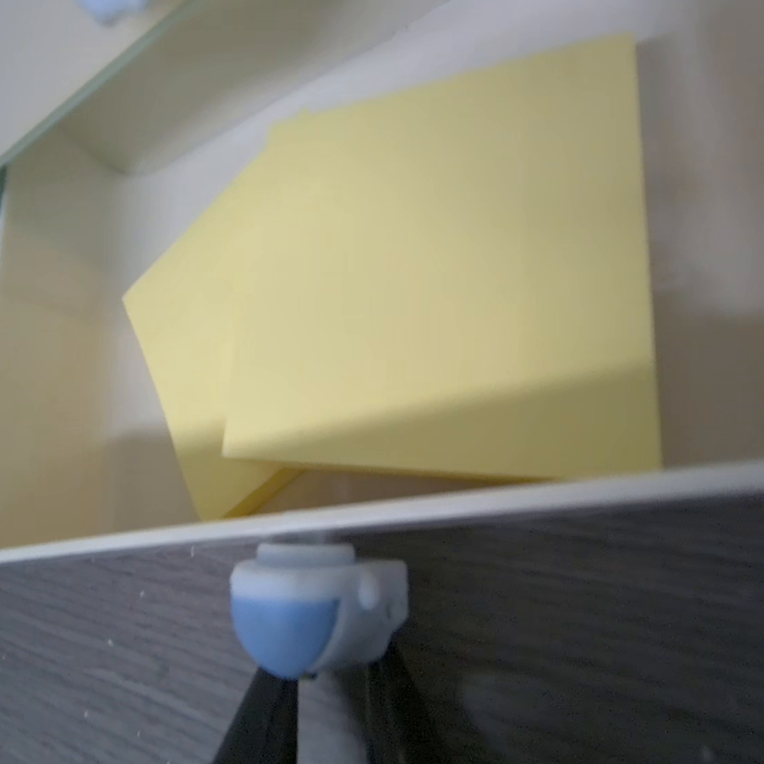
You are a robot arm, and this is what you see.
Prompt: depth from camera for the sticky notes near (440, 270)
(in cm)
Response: 8.2 cm

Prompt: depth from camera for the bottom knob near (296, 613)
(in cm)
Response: 6.7 cm

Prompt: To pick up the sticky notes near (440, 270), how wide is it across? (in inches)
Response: 2.7 in

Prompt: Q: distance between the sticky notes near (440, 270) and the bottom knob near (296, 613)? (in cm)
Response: 5.8 cm

